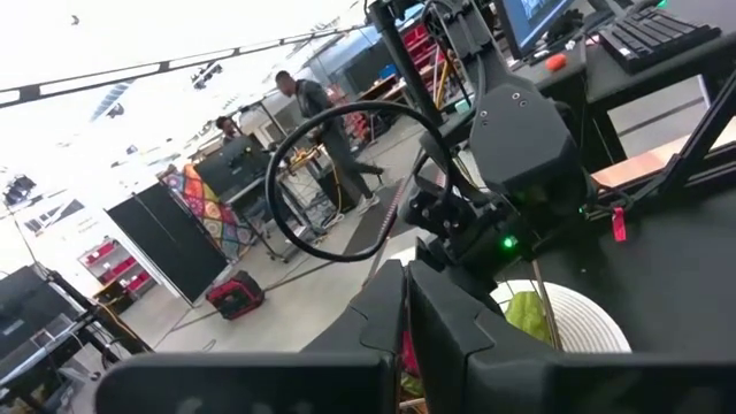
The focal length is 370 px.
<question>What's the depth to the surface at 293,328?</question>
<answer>It's about 113.2 in away.</answer>
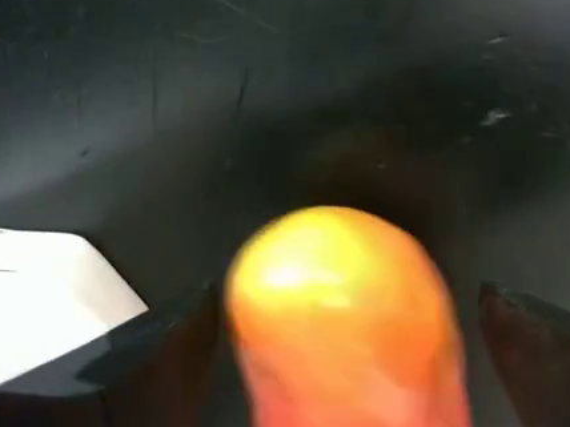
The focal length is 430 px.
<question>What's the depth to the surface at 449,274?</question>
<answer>It's about 5.3 in away.</answer>
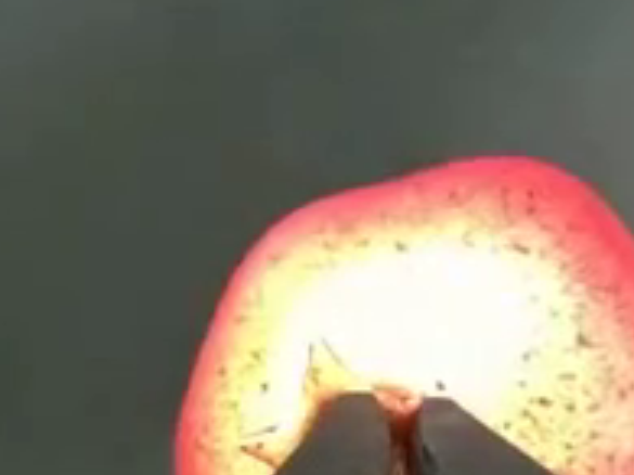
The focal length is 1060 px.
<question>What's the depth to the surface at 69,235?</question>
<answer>It's about 9.3 in away.</answer>
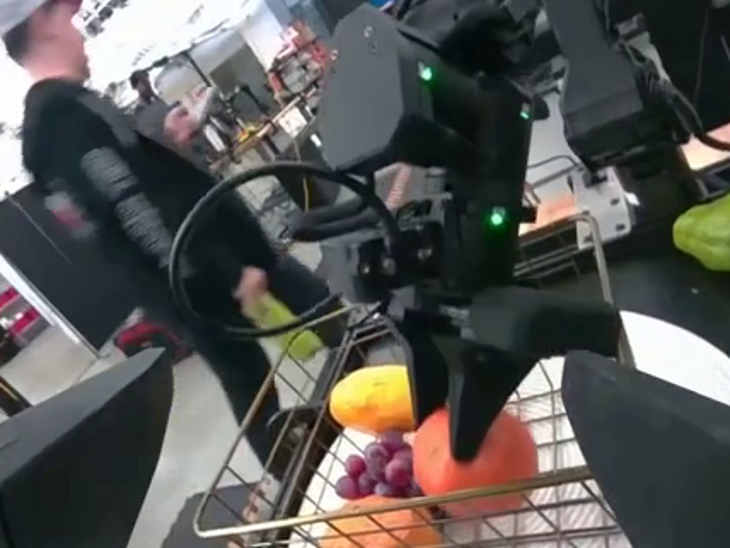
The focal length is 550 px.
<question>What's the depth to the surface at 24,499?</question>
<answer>It's about 2.3 in away.</answer>
